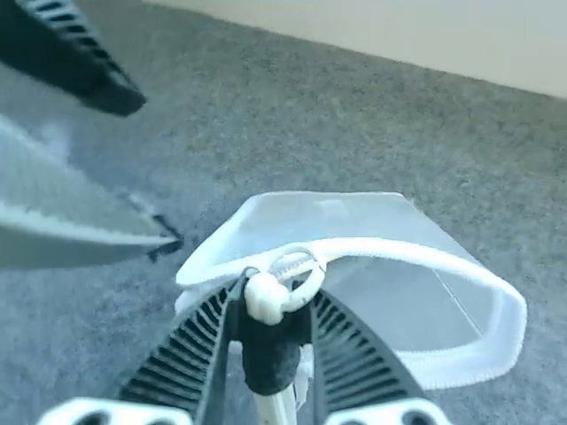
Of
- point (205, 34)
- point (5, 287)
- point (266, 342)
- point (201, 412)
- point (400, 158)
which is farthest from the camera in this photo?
point (205, 34)

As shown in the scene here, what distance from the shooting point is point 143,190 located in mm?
357

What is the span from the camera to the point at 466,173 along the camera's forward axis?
0.372 m

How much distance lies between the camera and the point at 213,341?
95 millimetres

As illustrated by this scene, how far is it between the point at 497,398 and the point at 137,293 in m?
0.258

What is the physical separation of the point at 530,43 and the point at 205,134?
0.343m

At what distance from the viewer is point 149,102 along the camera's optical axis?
425 millimetres

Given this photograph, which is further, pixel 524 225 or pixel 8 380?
pixel 524 225

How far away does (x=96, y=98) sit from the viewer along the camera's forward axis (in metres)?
0.122

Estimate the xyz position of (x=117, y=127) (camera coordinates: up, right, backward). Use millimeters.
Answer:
(86, -177, -402)

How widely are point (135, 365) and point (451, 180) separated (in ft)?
1.117

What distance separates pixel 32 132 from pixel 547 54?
1.729 ft

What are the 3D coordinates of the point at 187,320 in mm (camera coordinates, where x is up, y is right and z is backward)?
(-27, -27, -101)

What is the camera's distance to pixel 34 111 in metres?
0.417

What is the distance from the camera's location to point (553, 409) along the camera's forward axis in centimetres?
25.4

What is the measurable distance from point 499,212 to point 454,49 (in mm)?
202

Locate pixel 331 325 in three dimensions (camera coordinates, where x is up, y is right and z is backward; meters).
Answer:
(-0.028, 0.009, -0.099)

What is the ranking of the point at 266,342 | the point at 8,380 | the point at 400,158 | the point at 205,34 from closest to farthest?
1. the point at 266,342
2. the point at 8,380
3. the point at 400,158
4. the point at 205,34

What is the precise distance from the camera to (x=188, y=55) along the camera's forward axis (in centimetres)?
47.3

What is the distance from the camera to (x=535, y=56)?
1.361 ft

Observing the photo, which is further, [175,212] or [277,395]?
[175,212]

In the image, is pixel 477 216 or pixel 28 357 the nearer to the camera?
pixel 28 357

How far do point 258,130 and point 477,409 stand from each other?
297mm
